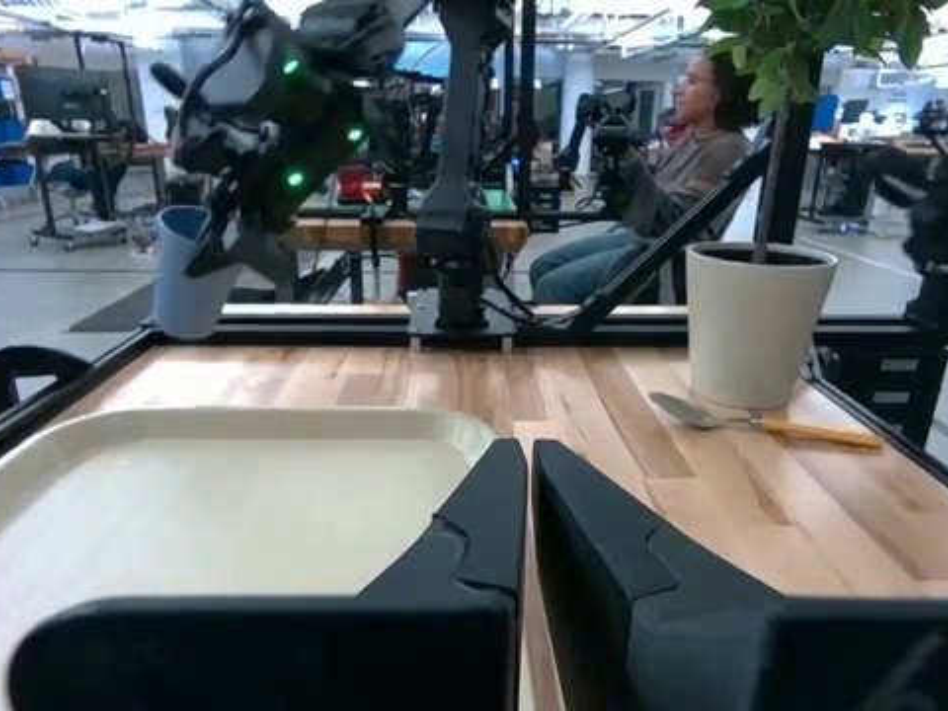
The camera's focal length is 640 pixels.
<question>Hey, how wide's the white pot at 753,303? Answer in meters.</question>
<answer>0.109 m</answer>
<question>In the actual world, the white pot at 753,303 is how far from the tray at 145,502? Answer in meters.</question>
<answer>0.514 m</answer>
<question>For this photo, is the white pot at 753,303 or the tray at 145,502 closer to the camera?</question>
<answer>the tray</answer>
